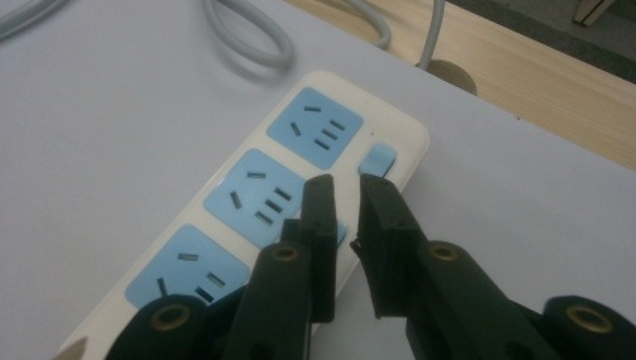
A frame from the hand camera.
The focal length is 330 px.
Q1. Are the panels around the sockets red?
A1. No, they are light blue.

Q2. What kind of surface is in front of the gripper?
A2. It is a smooth, pale grey surface with light wood along one side.

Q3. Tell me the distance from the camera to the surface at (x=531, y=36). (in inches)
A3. approximately 45.9 inches

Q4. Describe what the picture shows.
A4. A black gripper is over a white power strip with light blue socket panels, with grey cable lying behind it.

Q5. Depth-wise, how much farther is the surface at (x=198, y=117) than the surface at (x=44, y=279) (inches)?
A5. approximately 1.5 inches

